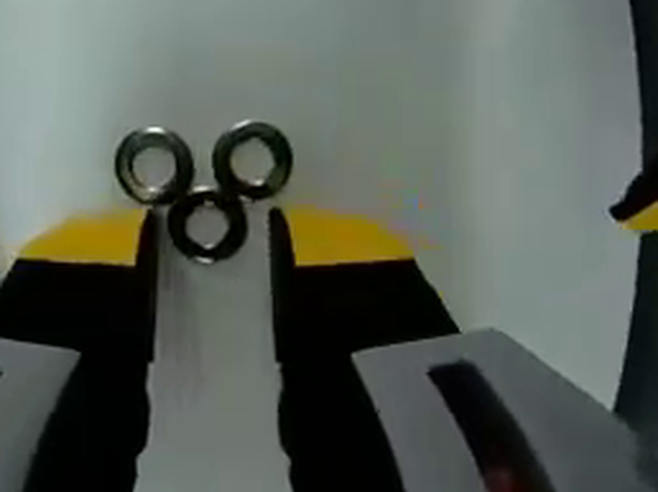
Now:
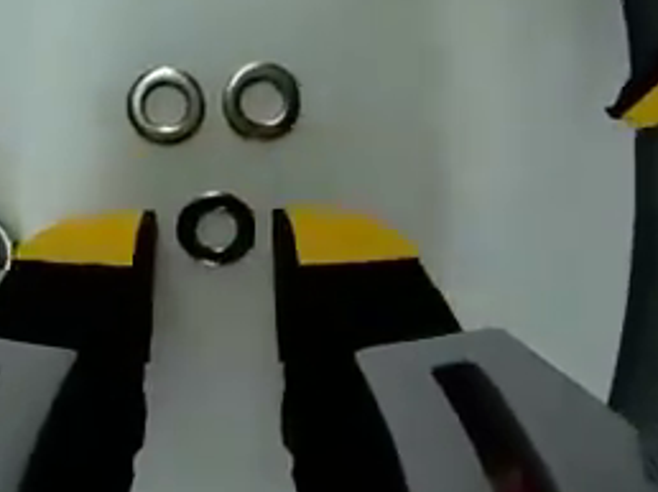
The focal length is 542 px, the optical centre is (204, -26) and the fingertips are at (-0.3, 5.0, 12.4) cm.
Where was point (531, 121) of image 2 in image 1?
[535, 151]
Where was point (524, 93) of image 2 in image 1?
[527, 124]
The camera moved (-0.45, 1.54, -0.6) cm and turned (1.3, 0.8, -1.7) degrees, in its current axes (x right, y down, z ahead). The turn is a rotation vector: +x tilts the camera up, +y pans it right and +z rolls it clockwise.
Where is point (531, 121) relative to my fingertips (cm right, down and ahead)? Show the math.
Same point in image 1: (535, 151)
Lens distortion: too large to triangulate
Depth by eye ≈ 13.2 cm
Right of the camera ≈ 9.5 cm
Down from the camera ≈ 4.3 cm
From the fingertips = (right, down, depth) − fingertips = (9.5, 4.3, 13.2) − (-0.3, 5.0, 12.4) = (9.8, -0.7, 0.8) cm
Is that point where the fingertips would close? no
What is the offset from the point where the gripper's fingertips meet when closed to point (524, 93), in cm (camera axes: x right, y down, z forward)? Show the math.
Same point in image 1: (527, 124)
Lens distortion: too large to triangulate
Depth by eye ≈ 13.4 cm
Right of the camera ≈ 9.2 cm
Down from the camera ≈ 3.4 cm
From the fingertips = (right, down, depth) − fingertips = (9.2, 3.4, 13.4) − (-0.3, 5.0, 12.4) = (9.5, -1.6, 1.0) cm
Is that point where the fingertips would close? no
